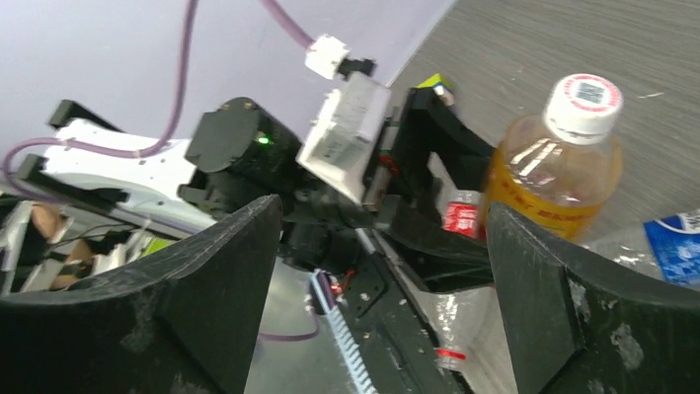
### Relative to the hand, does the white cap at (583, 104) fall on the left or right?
It's right for the white cap at (583, 104).

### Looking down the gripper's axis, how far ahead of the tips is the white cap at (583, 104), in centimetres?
6.0 centimetres or so.

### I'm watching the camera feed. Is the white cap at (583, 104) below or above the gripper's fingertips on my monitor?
The white cap at (583, 104) appears above the gripper's fingertips in the photo.

